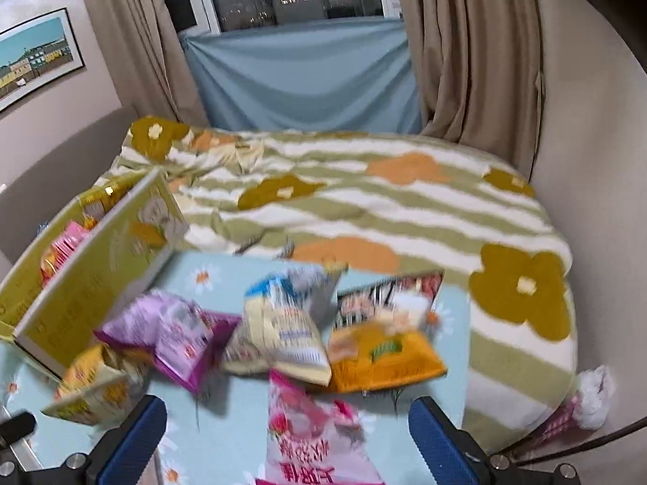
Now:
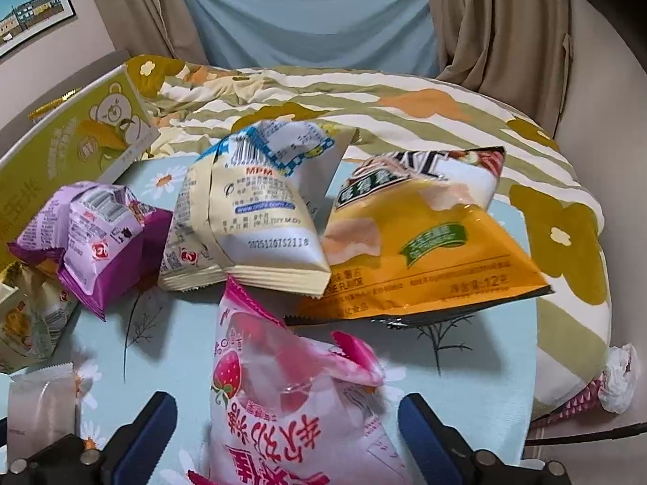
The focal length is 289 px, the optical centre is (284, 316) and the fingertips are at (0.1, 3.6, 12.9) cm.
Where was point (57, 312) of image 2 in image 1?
[136, 382]
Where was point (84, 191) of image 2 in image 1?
[166, 304]
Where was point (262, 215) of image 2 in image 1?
[295, 340]
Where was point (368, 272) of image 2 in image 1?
[351, 365]
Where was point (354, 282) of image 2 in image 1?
[344, 370]
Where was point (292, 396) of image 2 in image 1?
[316, 432]
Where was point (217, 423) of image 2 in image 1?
[272, 451]
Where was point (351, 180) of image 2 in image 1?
[342, 313]
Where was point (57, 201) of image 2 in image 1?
[144, 309]
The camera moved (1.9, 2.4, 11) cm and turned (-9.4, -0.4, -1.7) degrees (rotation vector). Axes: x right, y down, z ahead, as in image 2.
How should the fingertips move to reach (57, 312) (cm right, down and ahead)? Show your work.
In image 1: (136, 382)
Lens distortion: too large to triangulate
Estimated depth ≈ 17.4 cm
Right of the camera ≈ -17.7 cm
Down from the camera ≈ -0.2 cm
From the fingertips = (right, down, depth) - fingertips = (-17.7, -0.2, 17.4) - (0.1, 3.6, 12.9) = (-17.8, -3.8, 4.5) cm
Is that point where the fingertips would close? no
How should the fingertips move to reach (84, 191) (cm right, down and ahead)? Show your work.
In image 1: (166, 304)
Lens distortion: too large to triangulate
Estimated depth ≈ 13.4 cm
Right of the camera ≈ -12.3 cm
Down from the camera ≈ -7.7 cm
From the fingertips = (right, down, depth) - fingertips = (-12.3, -7.7, 13.4) - (0.1, 3.6, 12.9) = (-12.4, -11.3, 0.5) cm
Is that point where the fingertips would close? no
